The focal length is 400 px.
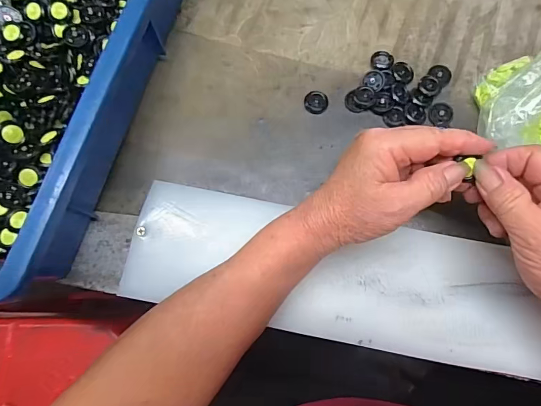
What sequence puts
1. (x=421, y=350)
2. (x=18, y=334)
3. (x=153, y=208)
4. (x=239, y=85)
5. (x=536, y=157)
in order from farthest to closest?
1. (x=18, y=334)
2. (x=239, y=85)
3. (x=153, y=208)
4. (x=421, y=350)
5. (x=536, y=157)

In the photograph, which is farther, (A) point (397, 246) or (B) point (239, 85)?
(B) point (239, 85)

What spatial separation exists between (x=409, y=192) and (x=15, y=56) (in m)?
0.318

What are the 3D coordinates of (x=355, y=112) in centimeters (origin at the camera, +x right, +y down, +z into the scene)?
(7.3, -7.7, 33.8)

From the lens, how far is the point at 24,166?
0.310m

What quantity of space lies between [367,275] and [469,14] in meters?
0.255

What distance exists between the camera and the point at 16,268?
244mm

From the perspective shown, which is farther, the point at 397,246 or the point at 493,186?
the point at 397,246

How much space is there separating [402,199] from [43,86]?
11.16 inches

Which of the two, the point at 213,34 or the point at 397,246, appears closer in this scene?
the point at 397,246

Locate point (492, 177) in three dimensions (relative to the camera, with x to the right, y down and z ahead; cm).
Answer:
(13.9, -1.6, 23.9)

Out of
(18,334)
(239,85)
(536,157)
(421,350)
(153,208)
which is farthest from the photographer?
(18,334)

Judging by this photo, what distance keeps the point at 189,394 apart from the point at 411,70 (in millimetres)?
305

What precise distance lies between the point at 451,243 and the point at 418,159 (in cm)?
9.8

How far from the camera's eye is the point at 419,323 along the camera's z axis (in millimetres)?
289

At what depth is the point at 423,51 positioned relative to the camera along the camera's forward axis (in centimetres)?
34.9

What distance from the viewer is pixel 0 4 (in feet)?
1.106

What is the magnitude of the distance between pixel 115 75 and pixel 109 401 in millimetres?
204

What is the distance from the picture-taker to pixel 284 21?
363mm

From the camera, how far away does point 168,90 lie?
353 mm

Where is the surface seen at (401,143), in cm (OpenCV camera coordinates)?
(7.8, -3.5, 23.0)

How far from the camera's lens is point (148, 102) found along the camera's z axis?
1.142 feet

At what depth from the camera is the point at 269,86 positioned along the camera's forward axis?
0.351 m
